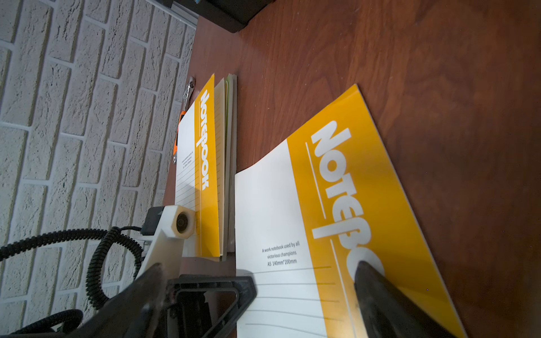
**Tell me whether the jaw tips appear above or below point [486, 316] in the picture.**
above

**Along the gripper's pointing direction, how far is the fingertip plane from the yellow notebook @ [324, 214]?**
32 mm

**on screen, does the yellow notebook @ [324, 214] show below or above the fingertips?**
above

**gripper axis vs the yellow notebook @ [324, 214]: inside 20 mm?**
no

